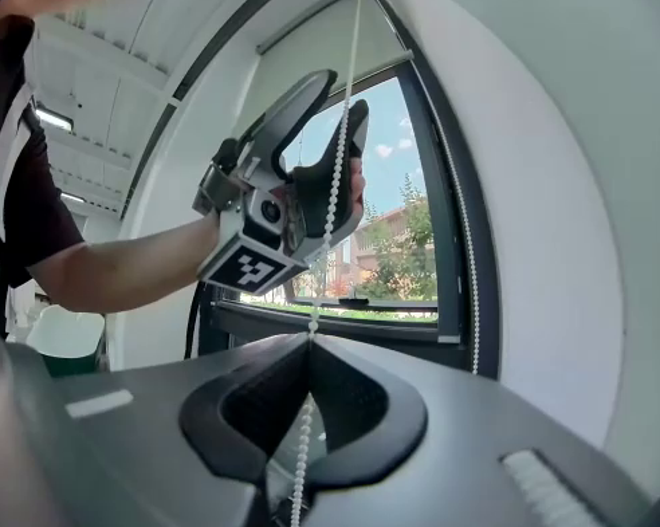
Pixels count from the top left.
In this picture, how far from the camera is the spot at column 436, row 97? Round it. about 11 in
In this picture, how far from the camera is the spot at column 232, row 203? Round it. about 6 in
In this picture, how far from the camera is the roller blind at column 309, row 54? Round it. about 20 in
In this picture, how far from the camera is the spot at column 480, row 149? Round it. about 9 in
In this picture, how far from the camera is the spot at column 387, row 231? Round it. about 22 in
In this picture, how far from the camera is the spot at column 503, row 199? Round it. about 9 in
